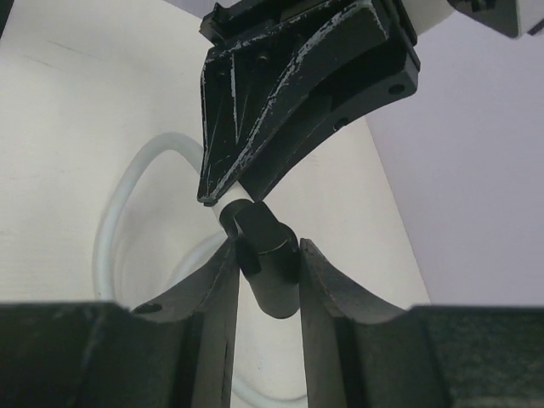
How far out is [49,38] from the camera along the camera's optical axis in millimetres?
419

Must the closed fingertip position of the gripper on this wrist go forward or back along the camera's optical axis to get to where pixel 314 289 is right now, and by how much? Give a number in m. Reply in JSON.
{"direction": "back", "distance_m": 0.058}

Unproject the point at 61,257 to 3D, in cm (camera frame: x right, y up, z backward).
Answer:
(-20.1, -4.7, -31.3)

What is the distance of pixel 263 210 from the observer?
0.14 m

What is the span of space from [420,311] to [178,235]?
0.38 m

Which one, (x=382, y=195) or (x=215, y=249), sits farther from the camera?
(x=382, y=195)

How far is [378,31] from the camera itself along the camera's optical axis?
139 millimetres

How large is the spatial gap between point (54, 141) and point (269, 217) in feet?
1.09

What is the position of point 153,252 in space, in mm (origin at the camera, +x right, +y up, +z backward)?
(-133, -48, -367)

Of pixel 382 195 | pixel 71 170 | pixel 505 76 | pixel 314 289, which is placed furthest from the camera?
pixel 382 195

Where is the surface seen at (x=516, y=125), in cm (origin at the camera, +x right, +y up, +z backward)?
(41.1, 14.1, -55.4)

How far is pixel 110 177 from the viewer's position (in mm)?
379

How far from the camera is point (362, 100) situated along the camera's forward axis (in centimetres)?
17.4

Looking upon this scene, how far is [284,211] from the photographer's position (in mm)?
517

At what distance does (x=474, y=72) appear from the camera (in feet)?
2.06

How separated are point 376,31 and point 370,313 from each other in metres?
0.12

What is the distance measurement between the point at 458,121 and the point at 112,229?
635mm

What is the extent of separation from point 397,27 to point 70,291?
0.33 metres

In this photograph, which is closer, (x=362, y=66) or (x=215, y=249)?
(x=362, y=66)

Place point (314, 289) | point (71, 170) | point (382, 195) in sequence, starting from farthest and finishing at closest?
point (382, 195)
point (71, 170)
point (314, 289)

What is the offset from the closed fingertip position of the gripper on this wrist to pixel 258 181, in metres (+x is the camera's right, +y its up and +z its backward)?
(-0.007, 0.033, -0.041)

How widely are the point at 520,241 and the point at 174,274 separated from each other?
530 mm

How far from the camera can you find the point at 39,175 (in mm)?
336

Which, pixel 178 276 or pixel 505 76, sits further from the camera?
pixel 505 76

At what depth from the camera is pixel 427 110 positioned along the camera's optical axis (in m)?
0.70

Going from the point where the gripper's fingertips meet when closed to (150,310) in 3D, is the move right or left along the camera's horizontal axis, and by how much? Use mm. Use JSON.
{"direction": "left", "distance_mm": 26}

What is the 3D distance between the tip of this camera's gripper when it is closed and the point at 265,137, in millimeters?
57
